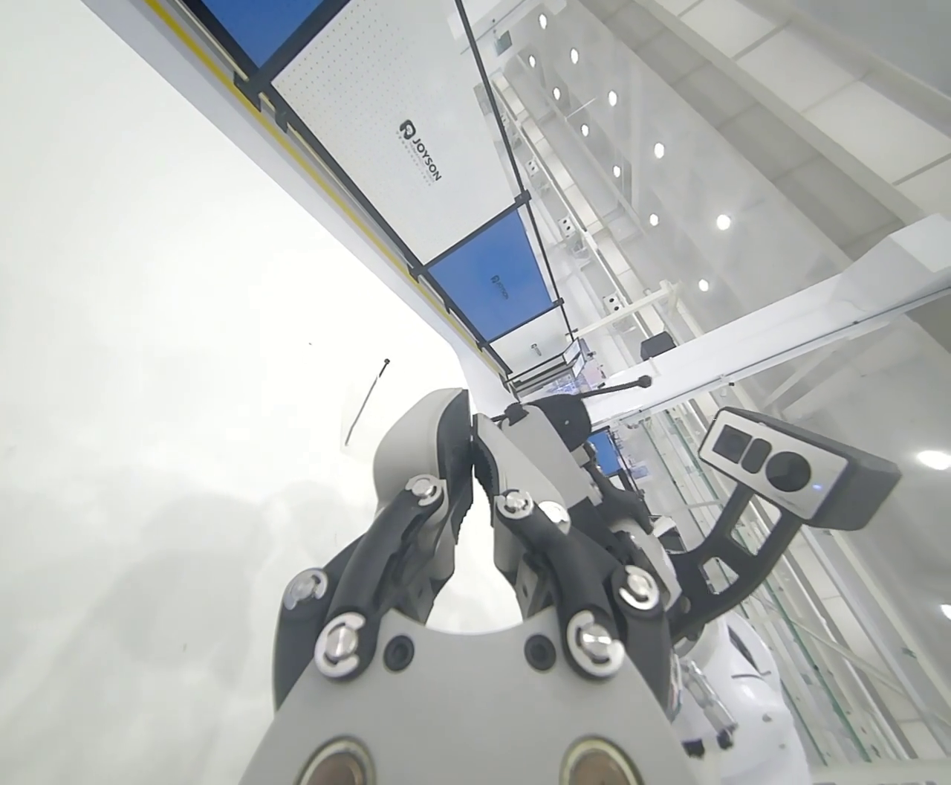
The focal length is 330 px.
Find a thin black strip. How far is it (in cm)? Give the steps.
Pixel: (523, 197)
Opposite edges: (434, 265), (528, 194)
Span in the image = √((528 − 434)² + (265 − 194)²) = 118 px
True span ≈ 67.2 cm
Distance from the camera = focal length × true span / span in the image = 330 × 67.2 / 118 = 187.9 cm
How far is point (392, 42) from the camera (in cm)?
130.5
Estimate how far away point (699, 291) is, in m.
4.158
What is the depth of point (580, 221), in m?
4.834
